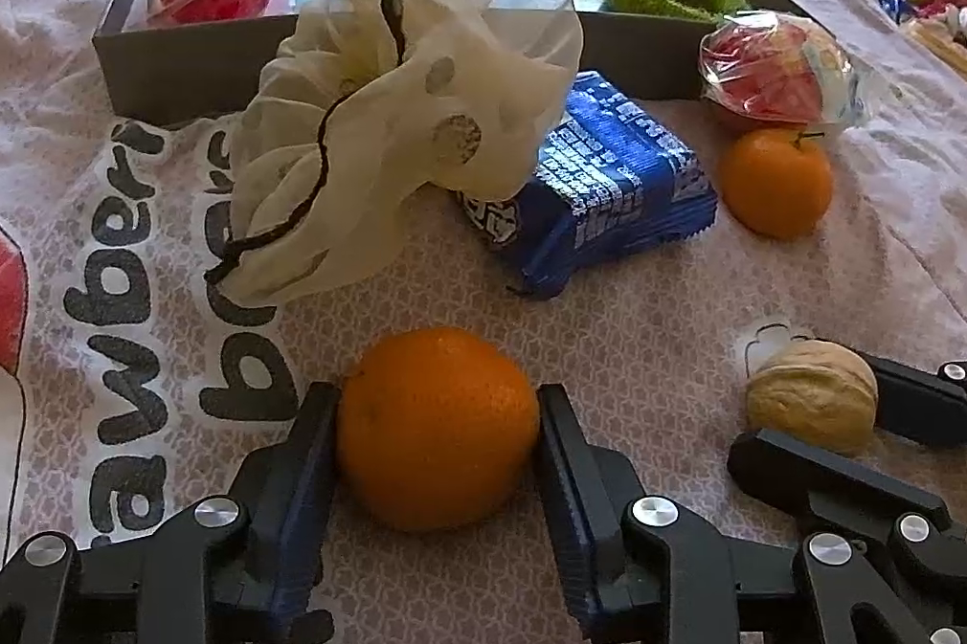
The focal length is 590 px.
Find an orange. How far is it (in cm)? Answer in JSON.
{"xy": [438, 426], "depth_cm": 9.7}
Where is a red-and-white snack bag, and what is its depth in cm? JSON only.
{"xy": [778, 70], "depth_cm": 16.6}
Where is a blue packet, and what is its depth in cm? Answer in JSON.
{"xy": [596, 180], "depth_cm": 13.4}
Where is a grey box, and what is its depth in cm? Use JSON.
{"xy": [185, 79], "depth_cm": 16.5}
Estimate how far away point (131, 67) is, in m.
0.16
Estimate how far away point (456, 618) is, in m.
0.09
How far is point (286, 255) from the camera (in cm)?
10.1
